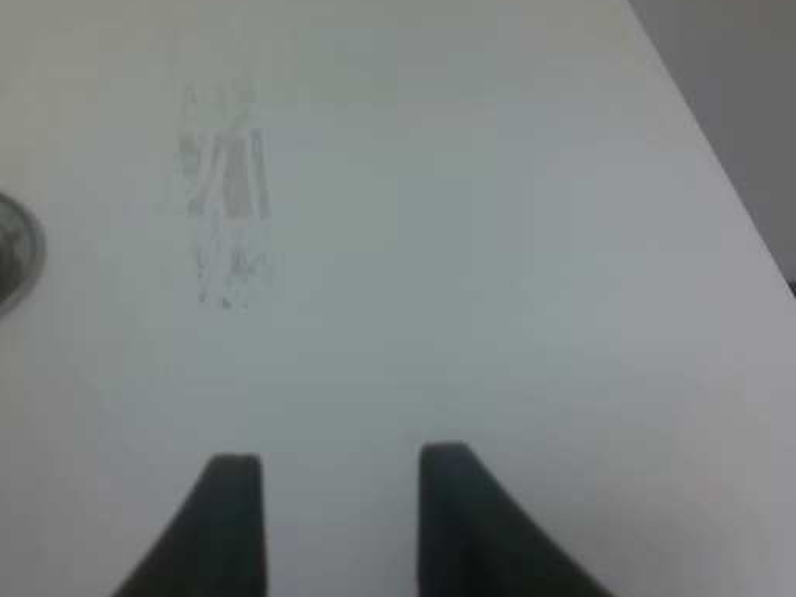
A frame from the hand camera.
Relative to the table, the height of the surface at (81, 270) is 0.0 inches.
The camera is 14.3 inches above the table.
